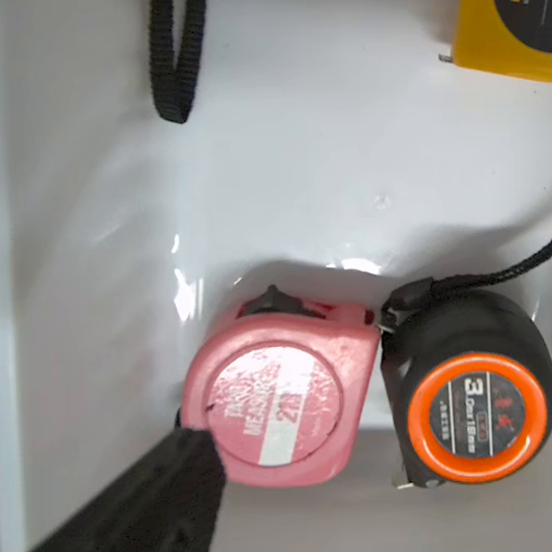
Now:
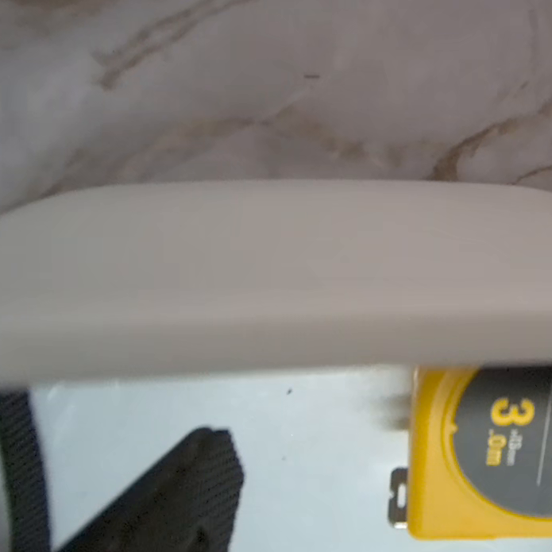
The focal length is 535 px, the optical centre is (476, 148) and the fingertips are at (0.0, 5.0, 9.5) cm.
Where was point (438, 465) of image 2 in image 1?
out of view
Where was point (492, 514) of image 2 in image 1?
[511, 43]
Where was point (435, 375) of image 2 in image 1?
out of view
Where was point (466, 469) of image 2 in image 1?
[497, 2]
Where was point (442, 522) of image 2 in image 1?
[476, 48]
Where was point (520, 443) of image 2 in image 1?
out of view
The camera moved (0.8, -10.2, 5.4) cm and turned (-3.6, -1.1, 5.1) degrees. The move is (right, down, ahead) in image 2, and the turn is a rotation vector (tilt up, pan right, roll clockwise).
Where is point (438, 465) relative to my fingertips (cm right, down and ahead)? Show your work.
Match in image 1: out of view, so can't triangulate
Estimated depth: about 9.2 cm
Right of the camera: about -0.6 cm
Down from the camera: about 5.1 cm
Offset = (right, down, depth) - fingertips = (-0.6, 5.1, 9.2) - (0.0, 5.0, 9.5) = (-0.6, 0.1, -0.3) cm
Between the fingers? yes
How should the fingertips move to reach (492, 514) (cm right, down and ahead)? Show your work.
Match in image 1: (511, 43)
Lens distortion: small
With the camera's turn undone = (511, 43) rotated by (3.6, 1.1, -5.1) degrees = (511, 4)
Shift in y = 4 - 514 = -510 px
Pixels from centre = 4 - 148 = -144 px
Depth = (focal length * move down - pixels from centre * move ahead) / shift = (535 * (-10.2) - (-144) * 5.4) / (-510) = (-5457 - (-777.6)) / (-510) = -4679.4 / (-510) = 9.2 cm
Right of the camera: about 0.3 cm
Down from the camera: about 5.9 cm
Offset = (right, down, depth) - fingertips = (0.3, 5.9, 9.2) - (0.0, 5.0, 9.5) = (0.3, 0.9, -0.3) cm
Between the fingers? yes
